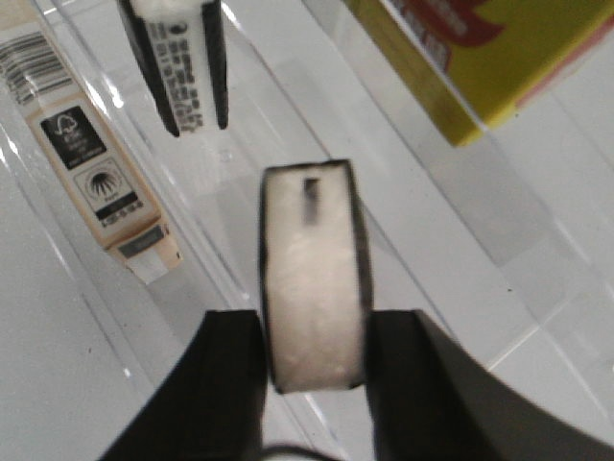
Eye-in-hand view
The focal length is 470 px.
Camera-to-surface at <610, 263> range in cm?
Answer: Close to 29.8cm.
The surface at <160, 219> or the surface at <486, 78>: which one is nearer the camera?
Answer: Going with the surface at <486, 78>.
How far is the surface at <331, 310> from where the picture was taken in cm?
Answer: Its depth is about 10.1cm.
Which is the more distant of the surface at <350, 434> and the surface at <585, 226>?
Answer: The surface at <585, 226> is deeper.
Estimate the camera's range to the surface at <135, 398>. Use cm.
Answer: 23.3cm.
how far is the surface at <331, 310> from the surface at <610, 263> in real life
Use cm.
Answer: Around 27.1cm, point to point.
